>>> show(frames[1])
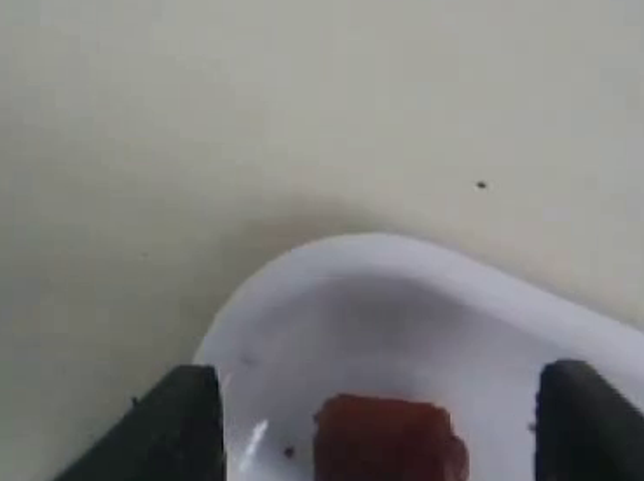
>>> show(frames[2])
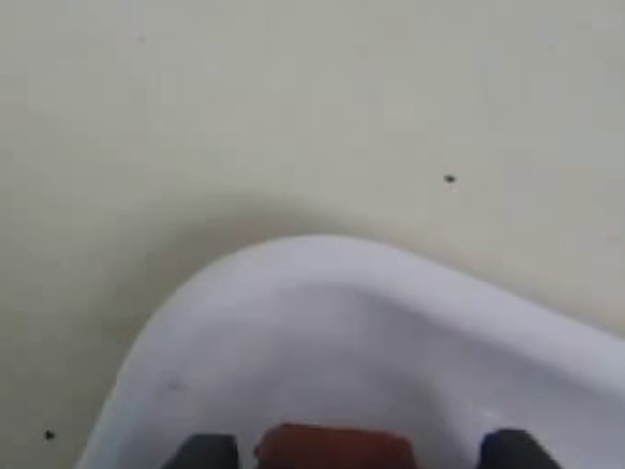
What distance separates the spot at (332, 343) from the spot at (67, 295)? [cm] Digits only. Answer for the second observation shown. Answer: 4.5
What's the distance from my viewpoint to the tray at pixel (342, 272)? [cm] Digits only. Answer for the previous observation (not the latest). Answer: 14.9
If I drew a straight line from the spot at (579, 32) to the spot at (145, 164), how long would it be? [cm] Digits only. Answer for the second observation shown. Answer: 7.1
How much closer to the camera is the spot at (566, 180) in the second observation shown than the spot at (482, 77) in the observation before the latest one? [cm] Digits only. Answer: 2.0
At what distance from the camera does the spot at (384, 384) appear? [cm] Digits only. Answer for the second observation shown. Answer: 13.2
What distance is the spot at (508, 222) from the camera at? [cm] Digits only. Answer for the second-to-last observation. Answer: 14.8
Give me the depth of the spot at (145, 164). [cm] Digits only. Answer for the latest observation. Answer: 14.9
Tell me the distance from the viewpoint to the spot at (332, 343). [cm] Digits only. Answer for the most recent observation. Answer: 13.3
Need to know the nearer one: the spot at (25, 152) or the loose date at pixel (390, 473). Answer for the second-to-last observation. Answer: loose date at pixel (390, 473)
